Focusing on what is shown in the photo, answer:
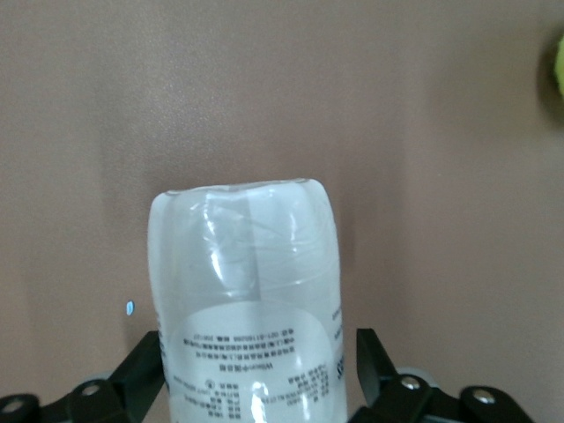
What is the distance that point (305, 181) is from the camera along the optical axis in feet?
0.41

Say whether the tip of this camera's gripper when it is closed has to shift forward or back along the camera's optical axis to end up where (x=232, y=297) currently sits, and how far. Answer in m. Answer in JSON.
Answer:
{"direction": "back", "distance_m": 0.055}

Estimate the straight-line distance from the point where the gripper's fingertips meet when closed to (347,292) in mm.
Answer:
52

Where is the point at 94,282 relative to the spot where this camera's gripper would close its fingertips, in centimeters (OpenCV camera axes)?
(-8.3, -2.5, 0.3)

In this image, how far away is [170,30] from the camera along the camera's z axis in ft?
0.52

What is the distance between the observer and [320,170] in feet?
0.57

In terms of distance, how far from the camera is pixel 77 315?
0.550ft

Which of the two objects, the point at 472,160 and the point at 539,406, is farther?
the point at 539,406

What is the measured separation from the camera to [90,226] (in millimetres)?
164

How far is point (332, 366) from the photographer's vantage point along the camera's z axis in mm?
121

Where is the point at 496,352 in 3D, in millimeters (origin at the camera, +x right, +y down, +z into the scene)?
(126, 82, 200)

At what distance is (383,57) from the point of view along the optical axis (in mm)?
172

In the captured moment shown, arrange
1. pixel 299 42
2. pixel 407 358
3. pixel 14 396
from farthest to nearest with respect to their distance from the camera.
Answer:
pixel 407 358
pixel 299 42
pixel 14 396

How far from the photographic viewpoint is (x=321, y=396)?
11.7 centimetres

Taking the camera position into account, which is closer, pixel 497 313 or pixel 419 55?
pixel 419 55

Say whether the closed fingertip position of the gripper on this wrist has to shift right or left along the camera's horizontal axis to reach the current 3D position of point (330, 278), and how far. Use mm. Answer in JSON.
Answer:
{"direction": "right", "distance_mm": 27}

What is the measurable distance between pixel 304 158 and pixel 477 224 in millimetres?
104

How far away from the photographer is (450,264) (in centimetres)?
19.0

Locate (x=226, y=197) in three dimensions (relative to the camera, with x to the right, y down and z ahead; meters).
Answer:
(-0.019, -0.005, 0.111)

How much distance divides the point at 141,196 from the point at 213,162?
0.04m

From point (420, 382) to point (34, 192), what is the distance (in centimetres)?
17.9

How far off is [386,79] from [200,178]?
0.350ft

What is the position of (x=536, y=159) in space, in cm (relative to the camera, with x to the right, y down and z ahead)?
(14.1, -3.0, 18.9)

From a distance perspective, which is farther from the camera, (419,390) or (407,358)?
(407,358)

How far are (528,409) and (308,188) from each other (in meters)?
0.21

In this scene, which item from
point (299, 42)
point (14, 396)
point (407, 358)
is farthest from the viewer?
point (407, 358)

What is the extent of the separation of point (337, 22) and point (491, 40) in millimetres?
83
